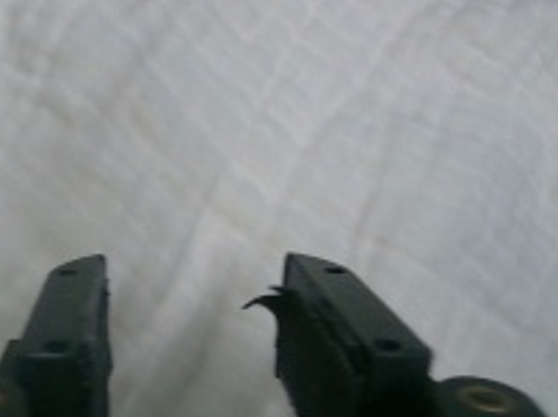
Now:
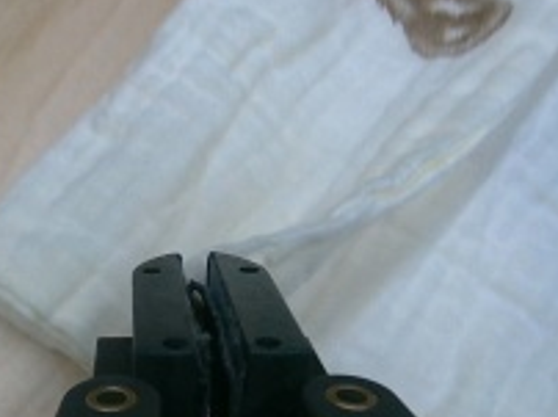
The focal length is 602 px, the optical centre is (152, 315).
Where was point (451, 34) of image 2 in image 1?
moved
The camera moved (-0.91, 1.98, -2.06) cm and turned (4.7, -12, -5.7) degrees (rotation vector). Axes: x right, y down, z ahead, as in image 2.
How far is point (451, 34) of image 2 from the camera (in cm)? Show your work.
Same point in image 1: it moved, so can't triangulate
Depth ≈ 16.0 cm
